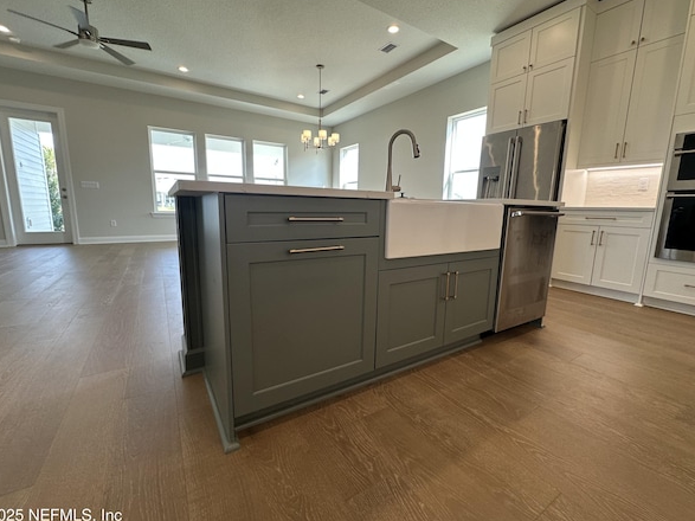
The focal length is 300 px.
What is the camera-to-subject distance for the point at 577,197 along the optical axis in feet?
10.9

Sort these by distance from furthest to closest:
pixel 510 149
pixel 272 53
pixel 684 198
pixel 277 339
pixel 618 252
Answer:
pixel 272 53, pixel 510 149, pixel 618 252, pixel 684 198, pixel 277 339

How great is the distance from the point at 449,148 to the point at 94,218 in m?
6.59

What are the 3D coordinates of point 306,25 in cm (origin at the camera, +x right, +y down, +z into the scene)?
(-51, -294, 368)

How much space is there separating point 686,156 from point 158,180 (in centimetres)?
776

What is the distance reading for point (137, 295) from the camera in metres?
2.76

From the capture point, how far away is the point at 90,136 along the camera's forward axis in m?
5.46

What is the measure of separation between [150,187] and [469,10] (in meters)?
6.18

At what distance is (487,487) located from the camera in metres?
0.94

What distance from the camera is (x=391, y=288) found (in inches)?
55.9

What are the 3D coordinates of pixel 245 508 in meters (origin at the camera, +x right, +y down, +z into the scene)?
(-0.29, 0.71, 0.87)

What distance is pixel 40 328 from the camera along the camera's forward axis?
2019 millimetres

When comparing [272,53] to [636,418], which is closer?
[636,418]

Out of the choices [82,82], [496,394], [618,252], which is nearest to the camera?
[496,394]

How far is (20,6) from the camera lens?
3496 mm

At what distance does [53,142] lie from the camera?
17.4ft

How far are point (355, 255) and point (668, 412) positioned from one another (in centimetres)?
155

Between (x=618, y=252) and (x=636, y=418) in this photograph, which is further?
(x=618, y=252)

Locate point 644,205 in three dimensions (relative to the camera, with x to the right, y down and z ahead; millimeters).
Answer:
(3116, -578, 3014)

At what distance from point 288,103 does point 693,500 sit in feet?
24.7

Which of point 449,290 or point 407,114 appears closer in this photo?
point 449,290

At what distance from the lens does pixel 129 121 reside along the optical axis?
5709mm

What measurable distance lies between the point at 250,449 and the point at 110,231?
6.50 metres
